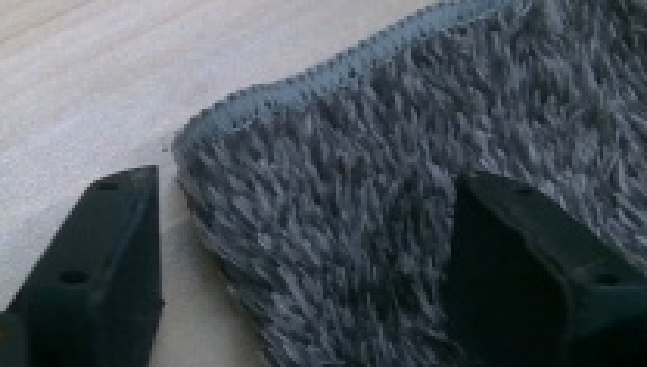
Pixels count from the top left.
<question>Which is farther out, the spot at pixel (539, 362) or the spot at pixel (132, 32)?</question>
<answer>spot at pixel (132, 32)</answer>
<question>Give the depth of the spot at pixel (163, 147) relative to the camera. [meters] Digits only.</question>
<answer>0.118</answer>
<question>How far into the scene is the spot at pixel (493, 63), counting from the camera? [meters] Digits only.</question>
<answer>0.119</answer>
